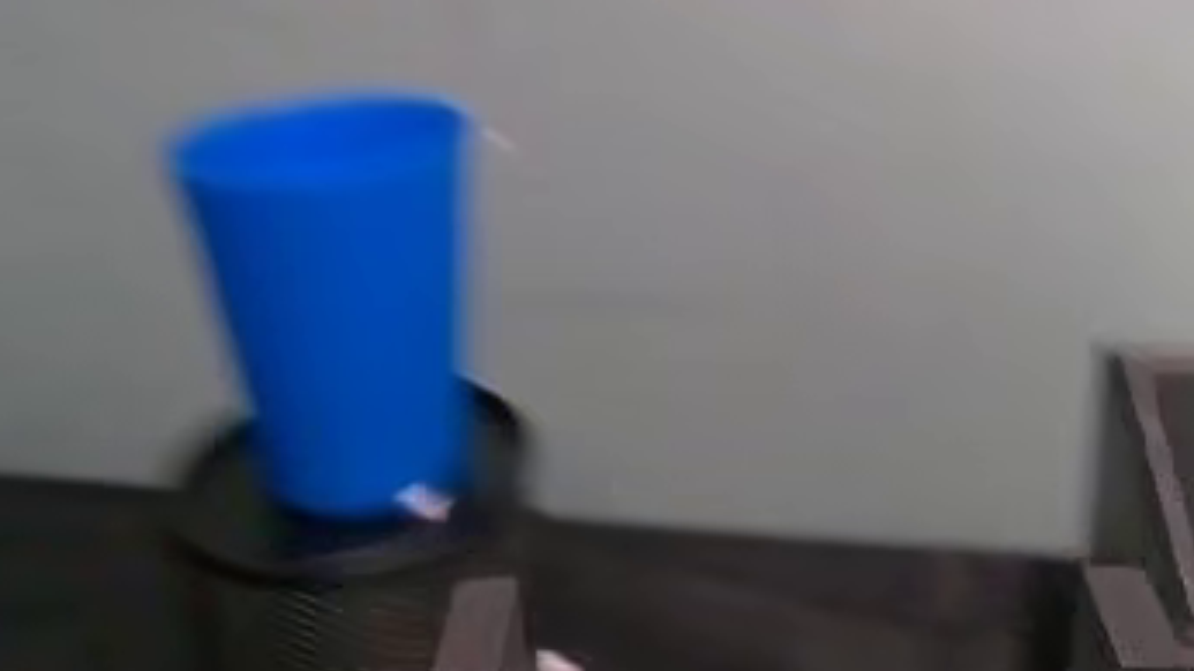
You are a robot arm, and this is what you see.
1. In the real world, how wide is the blue cup? Round it.
2in
2. How long is the blue cup at its longest point? Round it.
4in
3. What's the range from the camera to the blue cup? Round it.
11in
